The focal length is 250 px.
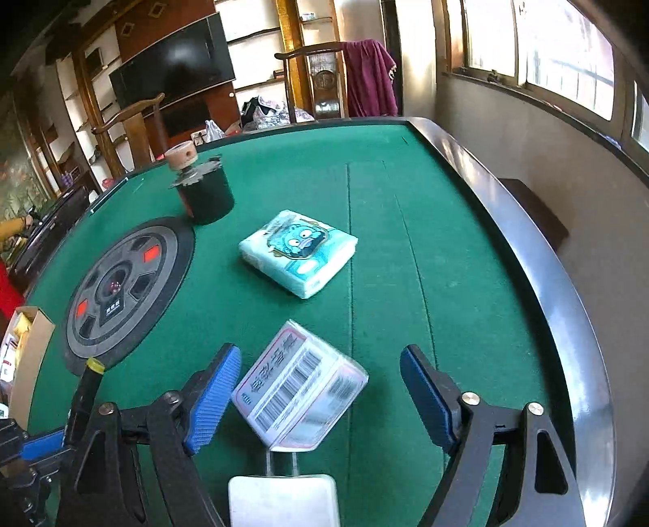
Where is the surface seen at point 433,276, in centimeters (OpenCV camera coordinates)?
(8.2, -0.3, 16.8)

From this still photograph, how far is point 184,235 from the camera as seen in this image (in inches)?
9.68

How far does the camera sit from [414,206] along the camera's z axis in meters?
0.225

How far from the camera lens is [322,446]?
4.20 inches

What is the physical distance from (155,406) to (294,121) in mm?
1276

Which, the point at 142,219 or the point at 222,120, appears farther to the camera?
the point at 222,120

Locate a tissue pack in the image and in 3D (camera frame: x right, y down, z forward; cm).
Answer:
(300, 251), at (-1.3, -1.9, 16.9)

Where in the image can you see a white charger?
(284,501)

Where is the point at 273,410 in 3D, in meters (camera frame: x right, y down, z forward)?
(-0.019, 0.053, 0.091)

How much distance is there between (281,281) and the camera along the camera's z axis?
0.170 m

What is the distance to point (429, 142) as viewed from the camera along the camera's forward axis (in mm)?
322

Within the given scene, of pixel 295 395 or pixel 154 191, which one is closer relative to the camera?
pixel 295 395

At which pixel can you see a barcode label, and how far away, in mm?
(298, 399), 90 mm

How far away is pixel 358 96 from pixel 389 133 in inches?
26.30

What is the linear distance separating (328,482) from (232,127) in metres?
2.236

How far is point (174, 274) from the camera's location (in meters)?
0.206

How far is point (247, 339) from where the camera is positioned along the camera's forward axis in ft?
0.507

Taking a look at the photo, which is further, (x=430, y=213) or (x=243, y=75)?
(x=243, y=75)

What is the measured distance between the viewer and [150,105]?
29.08 inches

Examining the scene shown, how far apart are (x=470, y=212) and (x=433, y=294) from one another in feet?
0.397
